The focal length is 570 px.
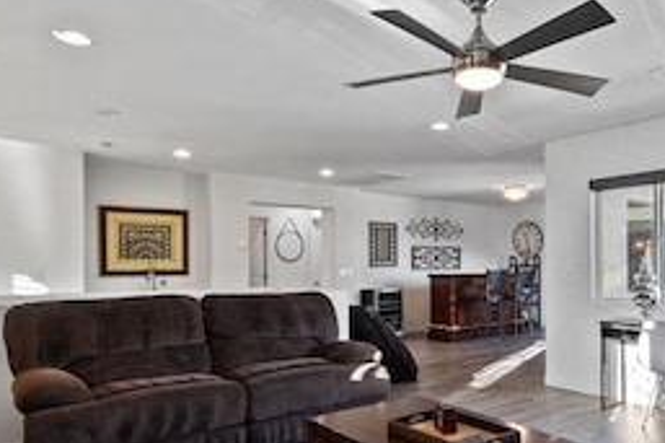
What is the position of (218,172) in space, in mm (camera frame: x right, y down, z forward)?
(-1286, -547, 7425)

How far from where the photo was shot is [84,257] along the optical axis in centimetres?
663

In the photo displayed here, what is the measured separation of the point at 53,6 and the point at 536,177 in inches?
224

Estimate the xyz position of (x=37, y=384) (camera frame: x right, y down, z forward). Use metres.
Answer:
(-1.48, 0.88, 3.19)

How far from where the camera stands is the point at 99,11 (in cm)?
291

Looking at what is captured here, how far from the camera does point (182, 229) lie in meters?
7.46

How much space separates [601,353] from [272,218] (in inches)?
253

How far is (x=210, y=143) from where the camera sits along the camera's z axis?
5.76 meters

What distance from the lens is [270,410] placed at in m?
3.61

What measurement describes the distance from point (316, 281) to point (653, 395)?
5.83 m

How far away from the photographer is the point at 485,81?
242cm

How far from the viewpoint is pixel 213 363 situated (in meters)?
4.14

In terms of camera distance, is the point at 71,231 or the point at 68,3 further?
the point at 71,231

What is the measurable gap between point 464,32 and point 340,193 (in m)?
5.65

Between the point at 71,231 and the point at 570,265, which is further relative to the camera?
the point at 71,231

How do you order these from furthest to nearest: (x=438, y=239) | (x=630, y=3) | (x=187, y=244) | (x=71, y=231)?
(x=438, y=239) → (x=187, y=244) → (x=71, y=231) → (x=630, y=3)

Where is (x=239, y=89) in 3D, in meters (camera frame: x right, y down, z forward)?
(-0.55, -0.84, 3.98)

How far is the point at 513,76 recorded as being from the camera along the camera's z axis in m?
2.54

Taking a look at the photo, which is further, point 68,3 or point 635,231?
point 635,231

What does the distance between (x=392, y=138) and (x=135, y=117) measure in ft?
6.88

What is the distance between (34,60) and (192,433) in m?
2.31

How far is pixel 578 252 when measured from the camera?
4.91m

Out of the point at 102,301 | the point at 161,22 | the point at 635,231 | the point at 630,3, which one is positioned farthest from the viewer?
the point at 635,231
